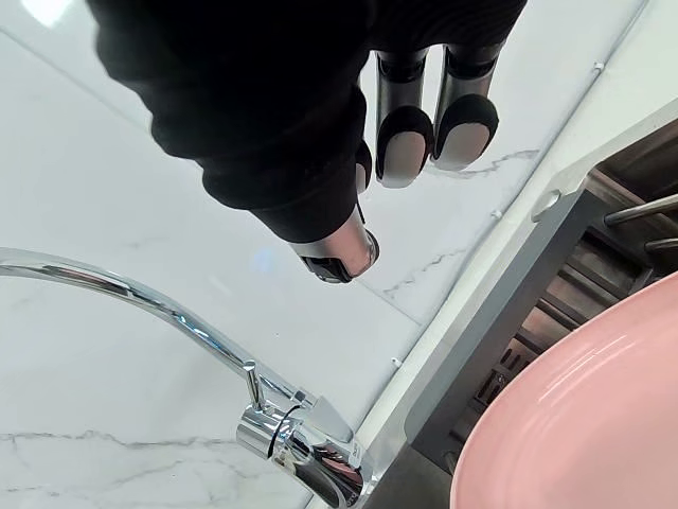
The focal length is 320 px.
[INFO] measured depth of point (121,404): 355 millimetres.
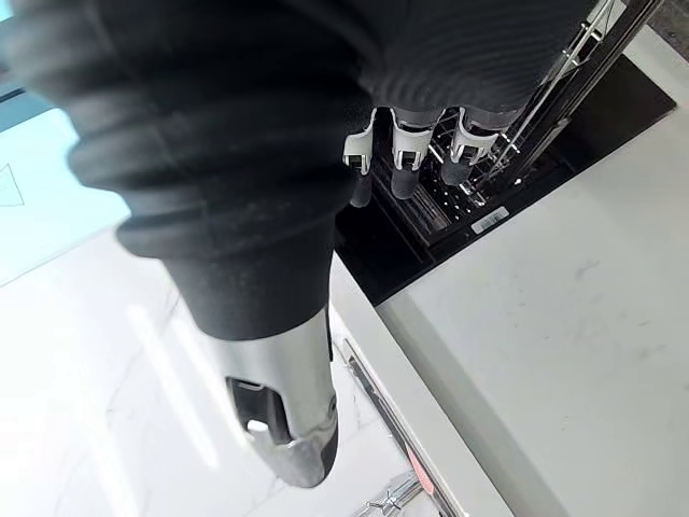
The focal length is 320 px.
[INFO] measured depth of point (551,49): 71 millimetres.
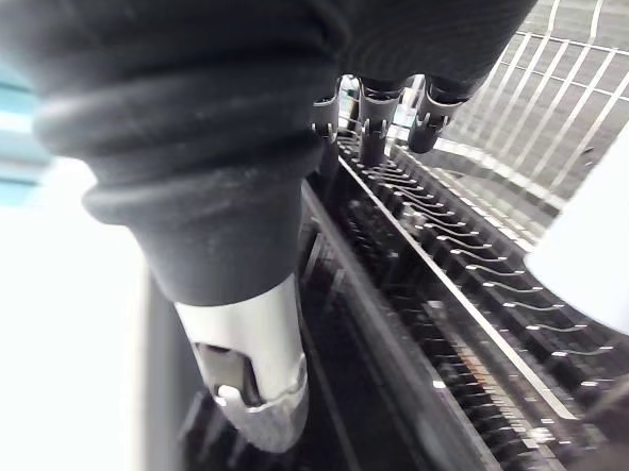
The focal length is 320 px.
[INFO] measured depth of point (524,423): 113 millimetres.
